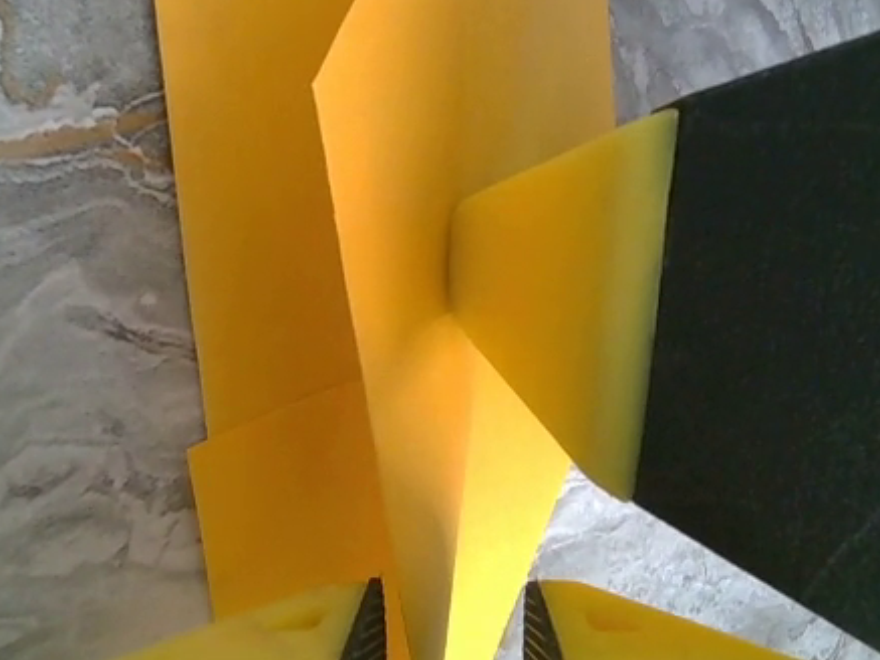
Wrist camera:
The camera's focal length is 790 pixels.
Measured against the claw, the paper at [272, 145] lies left.
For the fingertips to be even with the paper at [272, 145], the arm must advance 3 centimeters.
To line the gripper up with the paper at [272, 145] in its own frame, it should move 2 centimeters left and 5 centimeters up.
